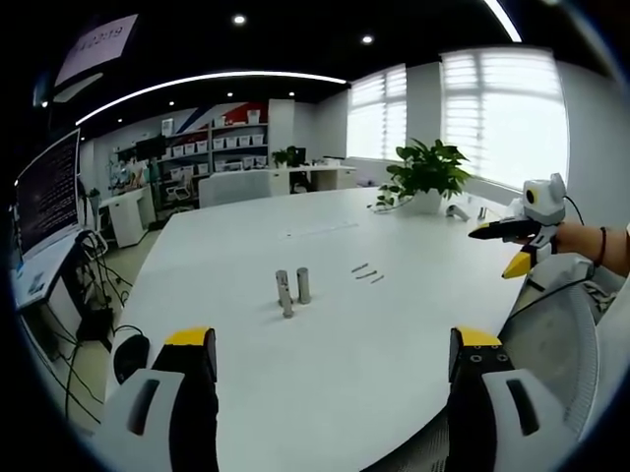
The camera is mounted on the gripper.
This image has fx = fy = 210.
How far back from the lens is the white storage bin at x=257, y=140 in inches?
178.7 in

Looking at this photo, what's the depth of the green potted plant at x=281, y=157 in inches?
129.3 in

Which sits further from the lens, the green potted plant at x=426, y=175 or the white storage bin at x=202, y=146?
The white storage bin

